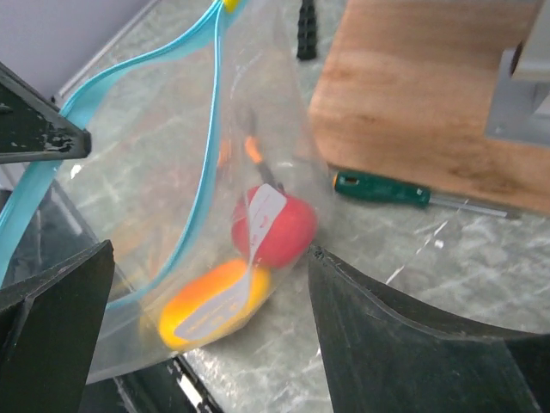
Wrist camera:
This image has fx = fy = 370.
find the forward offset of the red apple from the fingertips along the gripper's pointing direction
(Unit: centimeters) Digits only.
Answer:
11.3
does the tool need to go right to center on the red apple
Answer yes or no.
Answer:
yes
